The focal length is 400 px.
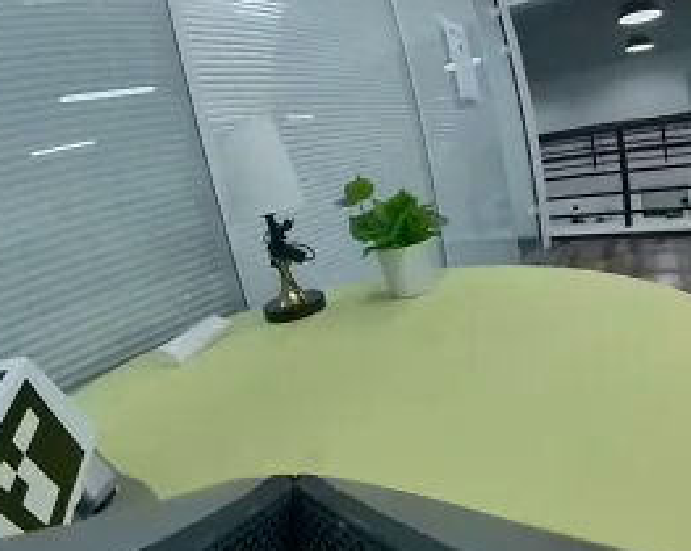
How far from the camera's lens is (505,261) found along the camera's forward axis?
2508mm

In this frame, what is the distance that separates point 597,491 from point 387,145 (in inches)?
54.61

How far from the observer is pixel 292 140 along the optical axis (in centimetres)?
109.8

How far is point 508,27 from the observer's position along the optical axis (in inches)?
114.51

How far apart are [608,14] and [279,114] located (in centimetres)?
402.5

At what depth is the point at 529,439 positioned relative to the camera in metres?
0.310

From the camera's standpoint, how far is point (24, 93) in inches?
22.41

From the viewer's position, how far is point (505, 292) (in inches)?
25.32

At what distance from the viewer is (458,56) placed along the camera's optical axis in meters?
2.050

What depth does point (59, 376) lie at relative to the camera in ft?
2.086

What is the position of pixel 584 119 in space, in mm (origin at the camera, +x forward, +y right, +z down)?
(3678, 2481, -1580)

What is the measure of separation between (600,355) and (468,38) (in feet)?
8.005

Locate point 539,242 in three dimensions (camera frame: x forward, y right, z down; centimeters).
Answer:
(324.5, 165.2, -27.3)

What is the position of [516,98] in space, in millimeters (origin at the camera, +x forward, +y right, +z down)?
(2992, 1410, -1426)

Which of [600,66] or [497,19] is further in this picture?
[600,66]

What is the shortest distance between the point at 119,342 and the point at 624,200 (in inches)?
146.98

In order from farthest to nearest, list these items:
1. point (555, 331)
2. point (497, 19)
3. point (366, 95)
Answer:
1. point (497, 19)
2. point (366, 95)
3. point (555, 331)

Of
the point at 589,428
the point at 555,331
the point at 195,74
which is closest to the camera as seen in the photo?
the point at 589,428

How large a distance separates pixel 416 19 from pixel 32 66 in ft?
5.543

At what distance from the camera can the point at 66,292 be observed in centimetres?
65.2

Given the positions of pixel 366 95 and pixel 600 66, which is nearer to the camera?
pixel 366 95

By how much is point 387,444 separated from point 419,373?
0.128 metres

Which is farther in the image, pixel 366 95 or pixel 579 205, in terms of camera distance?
pixel 579 205
